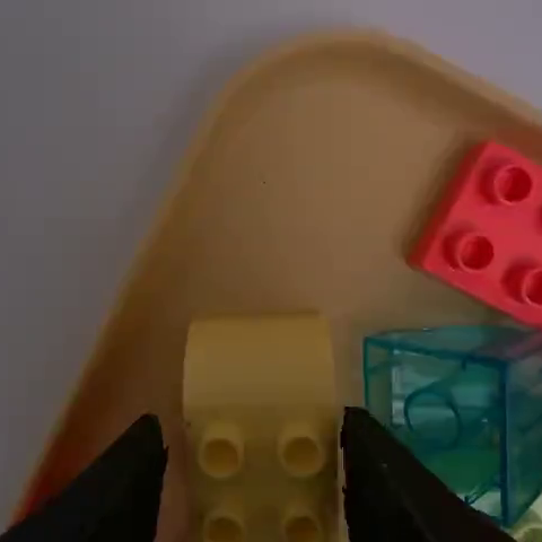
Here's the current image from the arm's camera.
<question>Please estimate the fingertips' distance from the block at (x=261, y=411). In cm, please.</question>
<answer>1.8 cm, roughly.</answer>
